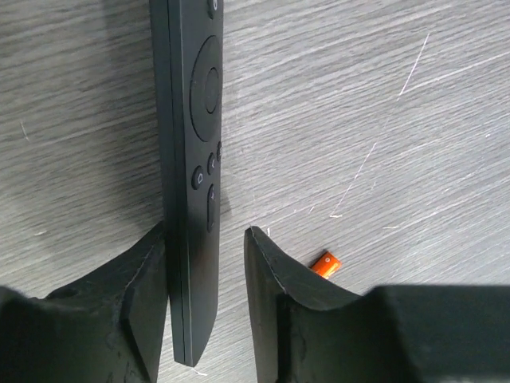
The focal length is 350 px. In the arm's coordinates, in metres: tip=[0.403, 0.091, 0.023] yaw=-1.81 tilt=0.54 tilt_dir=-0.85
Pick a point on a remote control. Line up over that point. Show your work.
Remote control: at (186, 19)
Where the gripper would land: (207, 231)
Error right in the picture: about -0.013 m
Error up in the picture: about 0.082 m
Picture right, in the arm's axes = (cos(yaw), sin(yaw)) = (cos(-1.81), sin(-1.81)) = (-0.237, -0.972)
Picture up, in the arm's axes = (-sin(yaw), cos(yaw)) = (0.972, -0.237)
Move = error right * picture right + error up * picture up = -0.013 * (-0.237, -0.972) + 0.082 * (0.972, -0.237) = (0.083, -0.007) m
Goal = tip + move = (0.403, 0.091) + (0.083, -0.007) = (0.486, 0.084) m
Length of the move = sqrt(0.083^2 + (-0.007)^2) = 0.083 m
Already lined up (within 0.02 m)? 0.083 >= 0.02, so no
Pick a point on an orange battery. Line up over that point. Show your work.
Orange battery: at (328, 263)
Where the gripper would land: (207, 231)
Error right in the picture: about 0.074 m
Error up in the picture: about -0.040 m
Picture right, in the arm's axes = (cos(yaw), sin(yaw)) = (cos(-1.81), sin(-1.81)) = (-0.237, -0.972)
Picture up, in the arm's axes = (-sin(yaw), cos(yaw)) = (0.972, -0.237)
Move = error right * picture right + error up * picture up = 0.074 * (-0.237, -0.972) + (-0.040) * (0.972, -0.237) = (-0.056, -0.062) m
Goal = tip + move = (0.403, 0.091) + (-0.056, -0.062) = (0.347, 0.029) m
Length of the move = sqrt((-0.056)^2 + (-0.062)^2) = 0.084 m
Already lined up (within 0.02 m)? 0.084 >= 0.02, so no
